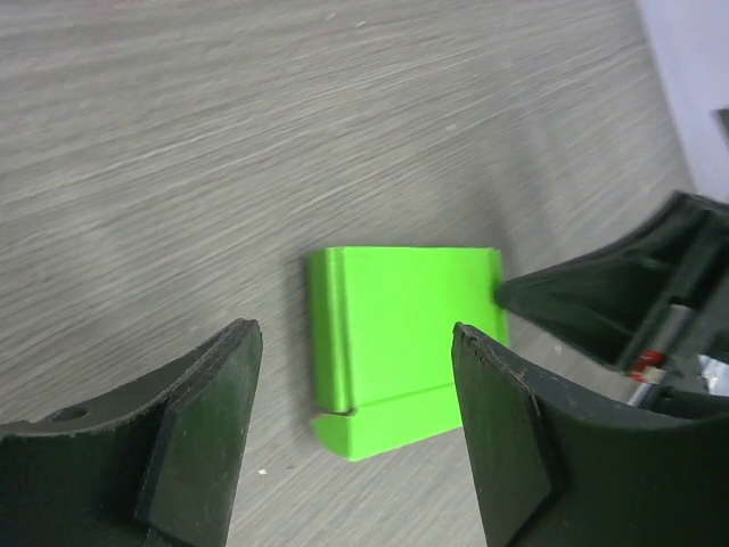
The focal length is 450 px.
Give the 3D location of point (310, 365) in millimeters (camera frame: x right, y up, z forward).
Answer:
(-29, -47, 238)

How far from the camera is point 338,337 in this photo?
0.725ft

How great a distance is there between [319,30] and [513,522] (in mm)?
265

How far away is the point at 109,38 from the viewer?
0.653 ft

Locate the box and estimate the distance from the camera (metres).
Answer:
(357, 343), 0.223 metres

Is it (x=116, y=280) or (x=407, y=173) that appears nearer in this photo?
(x=116, y=280)

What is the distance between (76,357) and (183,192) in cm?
8.5

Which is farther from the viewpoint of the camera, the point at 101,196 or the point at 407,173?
the point at 407,173

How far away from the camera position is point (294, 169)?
0.801 ft

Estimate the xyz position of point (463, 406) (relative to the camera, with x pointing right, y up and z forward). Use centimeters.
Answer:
(2.9, -3.9, 13.2)

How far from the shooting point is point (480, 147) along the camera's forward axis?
0.329 meters

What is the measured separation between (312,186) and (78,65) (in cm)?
11.8

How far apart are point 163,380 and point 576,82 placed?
44.8 cm

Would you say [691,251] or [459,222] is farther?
[459,222]

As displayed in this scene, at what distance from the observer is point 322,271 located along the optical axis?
22.8 cm

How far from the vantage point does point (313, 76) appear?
0.256m

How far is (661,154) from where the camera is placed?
0.496 meters

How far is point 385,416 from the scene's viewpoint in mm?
227
